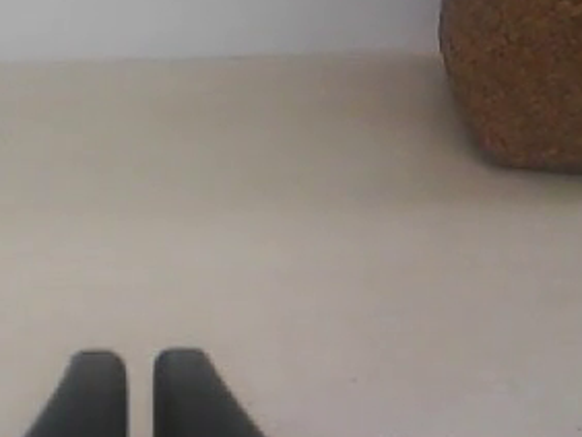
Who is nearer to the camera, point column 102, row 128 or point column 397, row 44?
point column 102, row 128
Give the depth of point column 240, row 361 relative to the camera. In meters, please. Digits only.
0.42
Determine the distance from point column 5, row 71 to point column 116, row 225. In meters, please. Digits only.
0.20
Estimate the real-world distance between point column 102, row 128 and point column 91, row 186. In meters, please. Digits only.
0.07
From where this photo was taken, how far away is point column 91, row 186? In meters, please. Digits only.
0.53
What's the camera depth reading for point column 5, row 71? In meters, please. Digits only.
0.65
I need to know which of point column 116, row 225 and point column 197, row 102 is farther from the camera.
point column 197, row 102
